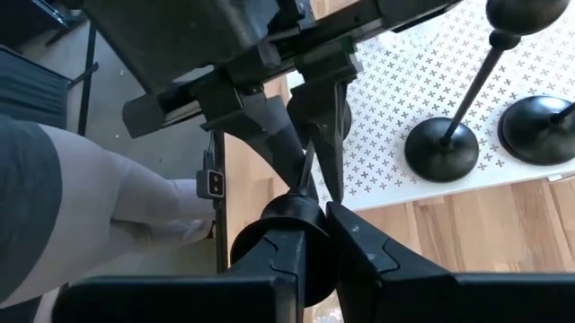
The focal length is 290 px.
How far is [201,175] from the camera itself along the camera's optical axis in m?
0.503

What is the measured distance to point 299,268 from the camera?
0.065 m

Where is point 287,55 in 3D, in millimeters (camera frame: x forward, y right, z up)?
(146, -3, 54)

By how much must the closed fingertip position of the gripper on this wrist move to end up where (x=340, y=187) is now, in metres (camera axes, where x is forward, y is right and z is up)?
(0.059, 0.017, 0.004)

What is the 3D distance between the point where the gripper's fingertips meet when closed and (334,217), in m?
0.020

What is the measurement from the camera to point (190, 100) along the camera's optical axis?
0.548 feet

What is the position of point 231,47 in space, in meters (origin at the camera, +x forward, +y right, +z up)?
(0.091, -0.019, 0.036)

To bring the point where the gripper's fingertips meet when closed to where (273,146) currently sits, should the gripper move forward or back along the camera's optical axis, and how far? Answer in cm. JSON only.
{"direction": "forward", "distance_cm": 5.3}

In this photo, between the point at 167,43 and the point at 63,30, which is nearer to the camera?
the point at 167,43

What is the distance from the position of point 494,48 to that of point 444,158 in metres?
0.172

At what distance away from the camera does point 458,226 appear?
416 millimetres

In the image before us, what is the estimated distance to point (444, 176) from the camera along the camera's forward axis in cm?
28.5

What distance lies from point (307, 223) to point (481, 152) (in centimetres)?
27.8

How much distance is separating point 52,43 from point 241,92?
297.1cm

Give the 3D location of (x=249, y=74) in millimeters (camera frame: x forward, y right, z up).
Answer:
(142, -21, 43)

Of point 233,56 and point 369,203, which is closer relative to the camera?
point 233,56

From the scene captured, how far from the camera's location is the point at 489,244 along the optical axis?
400mm

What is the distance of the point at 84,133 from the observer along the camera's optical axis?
76.18 inches

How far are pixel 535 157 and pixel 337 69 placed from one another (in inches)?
9.67

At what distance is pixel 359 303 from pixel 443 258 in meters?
0.408

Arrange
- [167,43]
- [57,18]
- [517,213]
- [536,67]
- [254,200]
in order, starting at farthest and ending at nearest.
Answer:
[57,18] → [254,200] → [517,213] → [536,67] → [167,43]

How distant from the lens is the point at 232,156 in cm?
55.4

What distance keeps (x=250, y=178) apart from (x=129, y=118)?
0.374 meters

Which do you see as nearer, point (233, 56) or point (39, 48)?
point (233, 56)

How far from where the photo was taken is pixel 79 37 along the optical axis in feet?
7.173

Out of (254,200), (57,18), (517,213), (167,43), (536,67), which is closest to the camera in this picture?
(167,43)

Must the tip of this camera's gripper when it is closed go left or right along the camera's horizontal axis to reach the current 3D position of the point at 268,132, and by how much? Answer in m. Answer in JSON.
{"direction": "left", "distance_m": 0.024}
